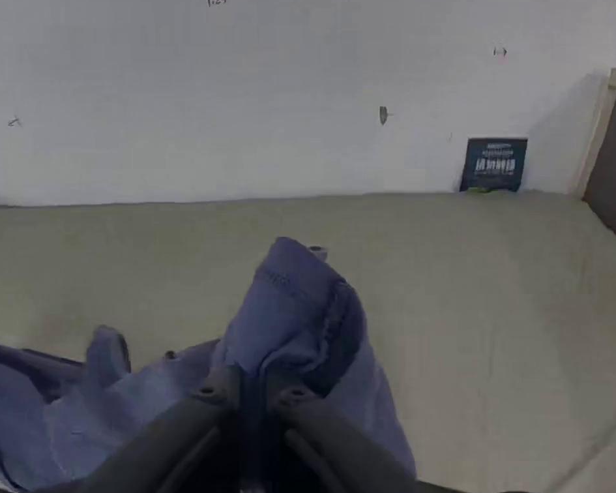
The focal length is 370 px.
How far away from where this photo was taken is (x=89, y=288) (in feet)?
2.215

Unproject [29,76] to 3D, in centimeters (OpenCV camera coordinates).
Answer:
(-69.3, -41.9, 67.9)

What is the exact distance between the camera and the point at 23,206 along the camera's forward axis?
3.026 feet

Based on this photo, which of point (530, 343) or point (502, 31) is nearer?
point (530, 343)

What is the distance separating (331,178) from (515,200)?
0.476 metres

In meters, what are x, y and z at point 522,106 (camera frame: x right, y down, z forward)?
(0.525, -0.317, 0.759)

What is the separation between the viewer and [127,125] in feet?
2.596

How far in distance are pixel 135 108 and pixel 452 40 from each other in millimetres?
731

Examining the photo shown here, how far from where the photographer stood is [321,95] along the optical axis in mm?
758

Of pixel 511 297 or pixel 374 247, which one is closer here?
pixel 511 297

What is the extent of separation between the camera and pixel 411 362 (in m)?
0.553

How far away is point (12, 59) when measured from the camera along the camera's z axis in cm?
64.0

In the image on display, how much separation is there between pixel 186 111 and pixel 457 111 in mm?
626

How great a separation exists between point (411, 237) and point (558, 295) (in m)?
0.328

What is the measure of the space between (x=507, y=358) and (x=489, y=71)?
1.944 feet

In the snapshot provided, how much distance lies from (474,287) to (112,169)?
90.4cm

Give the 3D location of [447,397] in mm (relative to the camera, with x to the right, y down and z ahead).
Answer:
(210, 225, 505)

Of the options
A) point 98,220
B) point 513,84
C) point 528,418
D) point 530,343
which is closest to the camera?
point 528,418

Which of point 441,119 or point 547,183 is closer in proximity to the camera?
point 441,119

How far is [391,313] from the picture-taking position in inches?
24.68

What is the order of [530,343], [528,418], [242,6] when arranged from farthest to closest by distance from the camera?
[242,6], [530,343], [528,418]

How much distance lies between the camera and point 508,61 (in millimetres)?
690

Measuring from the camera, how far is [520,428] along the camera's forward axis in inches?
17.75
